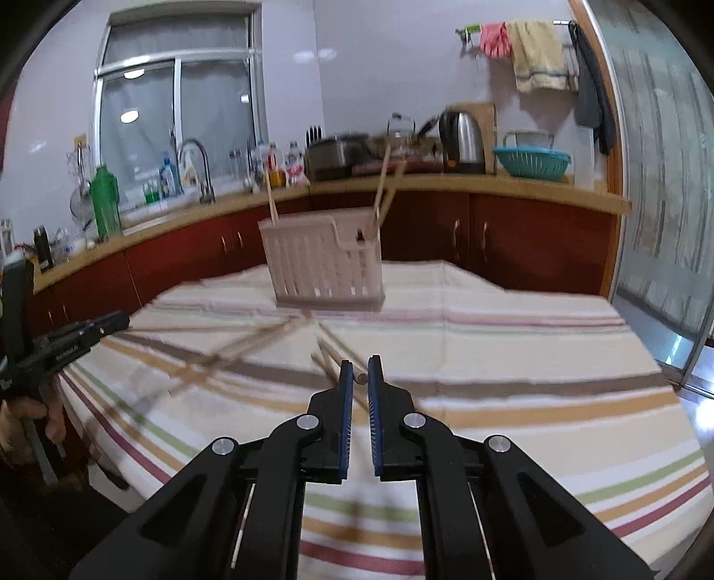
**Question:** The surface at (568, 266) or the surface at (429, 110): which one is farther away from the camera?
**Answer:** the surface at (429, 110)

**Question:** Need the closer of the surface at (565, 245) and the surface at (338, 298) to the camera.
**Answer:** the surface at (338, 298)

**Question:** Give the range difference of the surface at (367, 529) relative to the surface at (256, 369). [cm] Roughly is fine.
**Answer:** -17 cm

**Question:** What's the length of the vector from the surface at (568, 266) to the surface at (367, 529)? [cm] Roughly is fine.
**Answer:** 64 cm

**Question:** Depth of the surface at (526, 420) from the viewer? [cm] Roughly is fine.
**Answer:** 19 cm

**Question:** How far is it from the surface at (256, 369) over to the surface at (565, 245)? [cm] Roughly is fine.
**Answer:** 65 cm

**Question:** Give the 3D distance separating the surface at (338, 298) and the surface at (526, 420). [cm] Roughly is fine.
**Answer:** 31 cm

